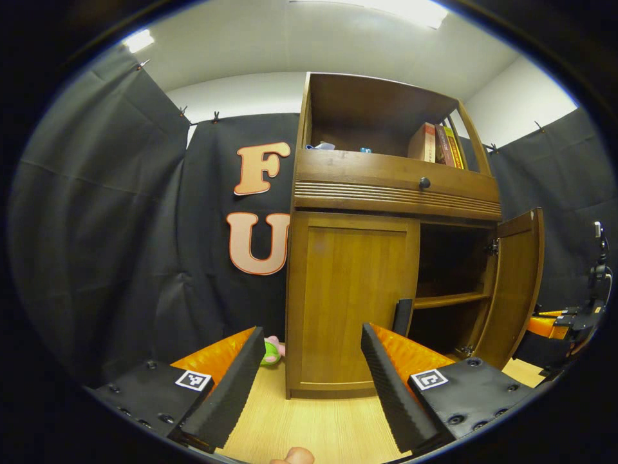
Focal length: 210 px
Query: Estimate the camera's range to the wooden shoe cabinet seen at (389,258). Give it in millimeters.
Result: About 409 millimeters
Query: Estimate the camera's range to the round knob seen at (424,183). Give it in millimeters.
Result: About 393 millimeters
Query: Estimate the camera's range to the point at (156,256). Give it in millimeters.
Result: About 703 millimeters
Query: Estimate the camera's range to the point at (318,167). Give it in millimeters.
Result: About 426 millimeters
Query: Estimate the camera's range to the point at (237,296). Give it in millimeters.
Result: About 943 millimeters
